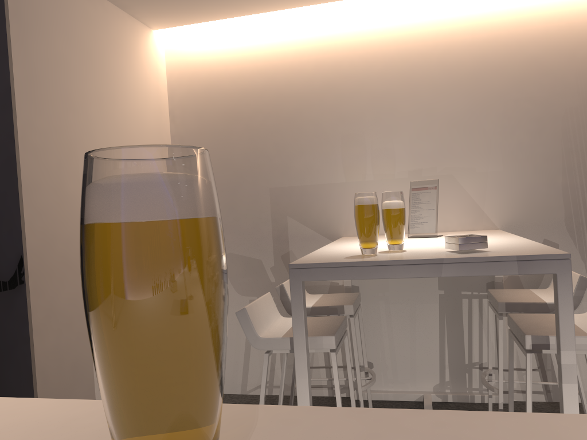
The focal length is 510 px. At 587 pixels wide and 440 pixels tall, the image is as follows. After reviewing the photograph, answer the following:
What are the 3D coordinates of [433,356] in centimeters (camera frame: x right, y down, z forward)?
(91, 89, 332)

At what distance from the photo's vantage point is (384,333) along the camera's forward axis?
3.39 meters

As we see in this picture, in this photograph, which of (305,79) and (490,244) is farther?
(305,79)

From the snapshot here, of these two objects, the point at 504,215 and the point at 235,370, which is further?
the point at 235,370

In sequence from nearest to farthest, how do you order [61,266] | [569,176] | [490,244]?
[490,244] → [61,266] → [569,176]

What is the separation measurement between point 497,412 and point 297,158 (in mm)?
3070

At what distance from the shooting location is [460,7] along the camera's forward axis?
320cm

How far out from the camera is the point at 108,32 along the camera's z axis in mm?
2989

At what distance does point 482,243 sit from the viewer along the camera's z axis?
6.45 feet

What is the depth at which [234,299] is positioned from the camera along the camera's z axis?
3.62 meters

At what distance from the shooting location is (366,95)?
132 inches

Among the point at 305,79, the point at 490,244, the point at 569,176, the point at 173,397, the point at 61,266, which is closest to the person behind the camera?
the point at 173,397

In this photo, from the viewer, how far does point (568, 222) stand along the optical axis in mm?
3103

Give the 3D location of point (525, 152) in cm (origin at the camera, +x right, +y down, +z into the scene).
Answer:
(143, -42, 315)

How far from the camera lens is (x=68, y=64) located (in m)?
2.62

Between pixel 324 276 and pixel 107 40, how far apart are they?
80.2 inches

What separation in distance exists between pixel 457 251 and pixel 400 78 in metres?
1.63

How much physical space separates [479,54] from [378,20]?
681 mm

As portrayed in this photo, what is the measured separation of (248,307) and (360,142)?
1.56m

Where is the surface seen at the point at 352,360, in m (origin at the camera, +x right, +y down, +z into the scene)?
(0.39, 0.94, 3.39)

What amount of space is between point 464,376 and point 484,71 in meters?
1.94

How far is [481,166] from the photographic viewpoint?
10.5 ft

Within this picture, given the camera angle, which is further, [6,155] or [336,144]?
[336,144]
